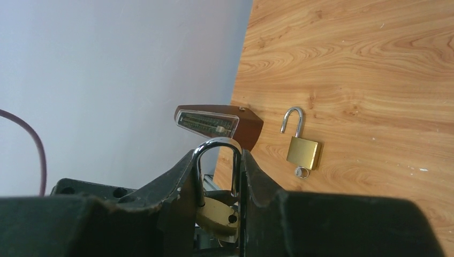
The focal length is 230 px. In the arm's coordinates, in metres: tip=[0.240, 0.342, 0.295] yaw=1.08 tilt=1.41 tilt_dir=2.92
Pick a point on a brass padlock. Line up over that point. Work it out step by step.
Brass padlock: pixel (303, 153)
Going straight down, the gripper lands at: (419, 183)
Error right in the picture ~ -0.155 m
Error up in the picture ~ 0.071 m
Picture right, in the arm's axes = (cos(yaw), sin(yaw)) = (cos(1.08), sin(1.08)) = (0.471, 0.882)
Picture up, in the arm's axes = (-sin(yaw), cos(yaw)) = (-0.882, 0.471)
Move = error right * picture right + error up * picture up = -0.155 * (0.471, 0.882) + 0.071 * (-0.882, 0.471) = (-0.136, -0.103) m
New position = tip + move = (0.240, 0.342) + (-0.136, -0.103) = (0.104, 0.239) m
Distance to move = sqrt((-0.136)**2 + (-0.103)**2) = 0.171 m
Already lined up (within 0.02 m)? 0.171 >= 0.02, so no
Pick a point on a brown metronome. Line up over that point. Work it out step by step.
Brown metronome: pixel (231, 121)
Going straight down, the gripper lands at: (419, 183)
Error right in the picture ~ -0.296 m
Error up in the picture ~ 0.175 m
Picture right, in the arm's axes = (cos(yaw), sin(yaw)) = (cos(1.08), sin(1.08)) = (0.471, 0.882)
Picture up, in the arm's axes = (-sin(yaw), cos(yaw)) = (-0.882, 0.471)
Move = error right * picture right + error up * picture up = -0.296 * (0.471, 0.882) + 0.175 * (-0.882, 0.471) = (-0.294, -0.179) m
New position = tip + move = (0.240, 0.342) + (-0.294, -0.179) = (-0.054, 0.163) m
Distance to move = sqrt((-0.294)**2 + (-0.179)**2) = 0.344 m
Already lined up (within 0.02 m)? 0.344 >= 0.02, so no
